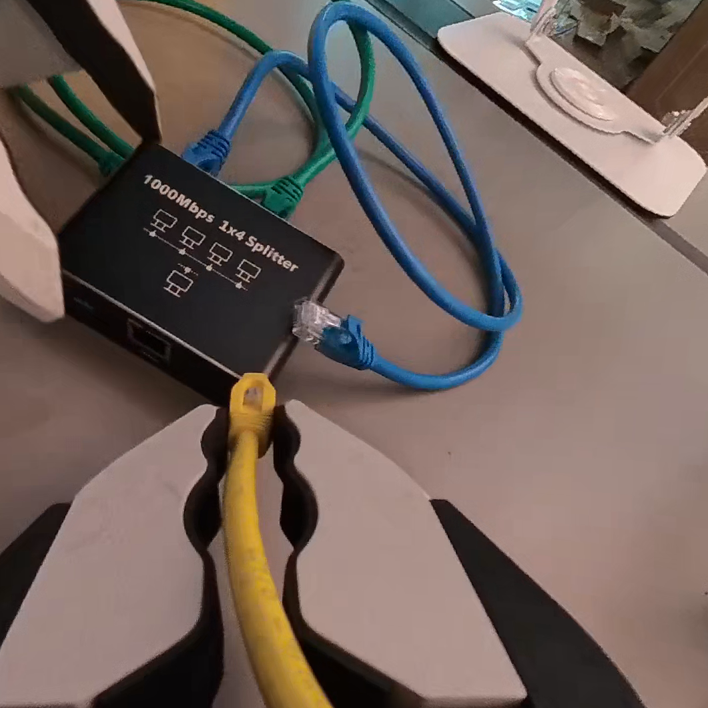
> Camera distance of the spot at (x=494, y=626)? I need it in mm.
72
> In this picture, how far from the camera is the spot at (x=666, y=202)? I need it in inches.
18.3
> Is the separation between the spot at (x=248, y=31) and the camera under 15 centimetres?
No.
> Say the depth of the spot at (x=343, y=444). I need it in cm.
11.1
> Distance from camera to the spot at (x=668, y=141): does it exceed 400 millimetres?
Yes.
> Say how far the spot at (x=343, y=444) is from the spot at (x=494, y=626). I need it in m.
0.048
